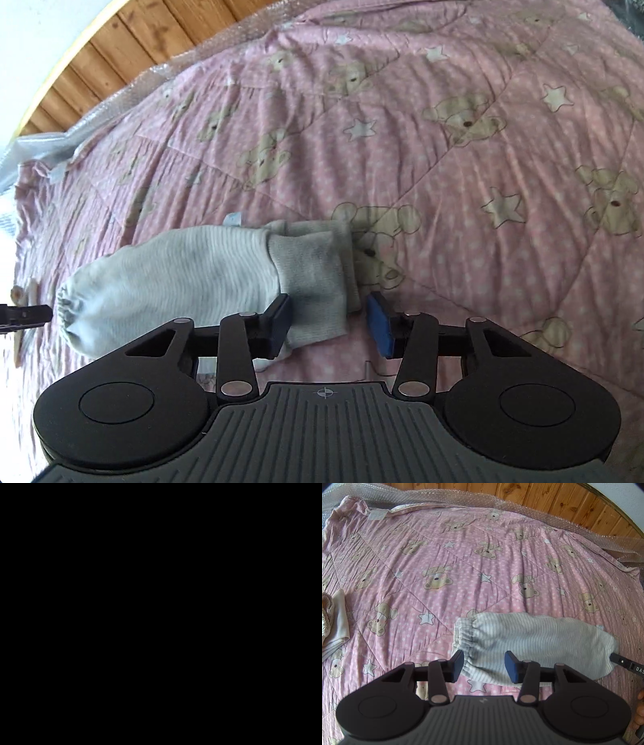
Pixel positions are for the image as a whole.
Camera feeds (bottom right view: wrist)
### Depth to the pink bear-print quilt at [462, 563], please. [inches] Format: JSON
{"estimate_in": 11.4}

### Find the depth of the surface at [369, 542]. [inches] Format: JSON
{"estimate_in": 11.5}

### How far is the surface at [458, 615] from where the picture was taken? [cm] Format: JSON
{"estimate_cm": 24.1}

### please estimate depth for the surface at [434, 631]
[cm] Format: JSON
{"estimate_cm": 22.3}

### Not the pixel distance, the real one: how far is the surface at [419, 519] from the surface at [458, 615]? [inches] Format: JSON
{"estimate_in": 13.6}

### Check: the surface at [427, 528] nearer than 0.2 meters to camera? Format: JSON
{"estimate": false}

